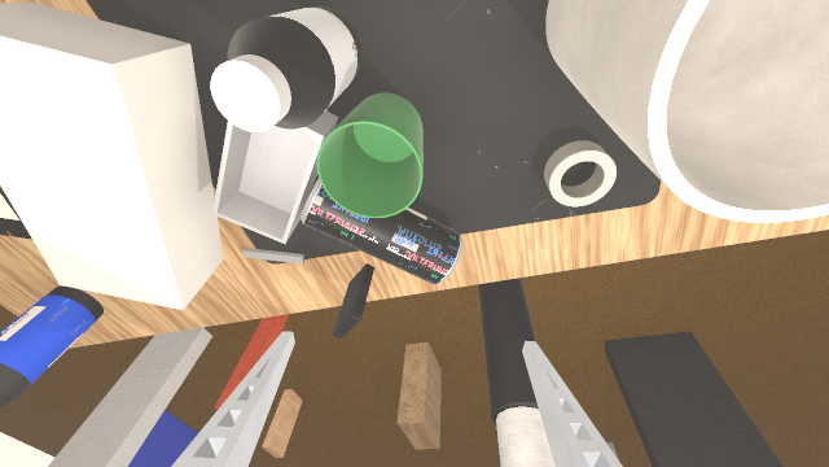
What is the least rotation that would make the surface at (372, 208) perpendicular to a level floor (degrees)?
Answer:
2
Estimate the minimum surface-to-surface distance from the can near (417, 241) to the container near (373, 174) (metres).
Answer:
0.013
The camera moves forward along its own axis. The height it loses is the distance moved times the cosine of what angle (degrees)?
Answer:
37
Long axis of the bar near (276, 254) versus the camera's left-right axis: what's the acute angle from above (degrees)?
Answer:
4
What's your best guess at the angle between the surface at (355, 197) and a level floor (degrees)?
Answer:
87
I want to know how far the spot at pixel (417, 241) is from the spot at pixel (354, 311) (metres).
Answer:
0.091
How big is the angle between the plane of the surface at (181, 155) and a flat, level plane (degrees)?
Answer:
90
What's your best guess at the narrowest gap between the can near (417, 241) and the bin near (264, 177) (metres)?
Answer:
0.004
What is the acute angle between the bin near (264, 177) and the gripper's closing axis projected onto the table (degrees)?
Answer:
65
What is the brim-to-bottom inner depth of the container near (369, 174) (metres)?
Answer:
0.075
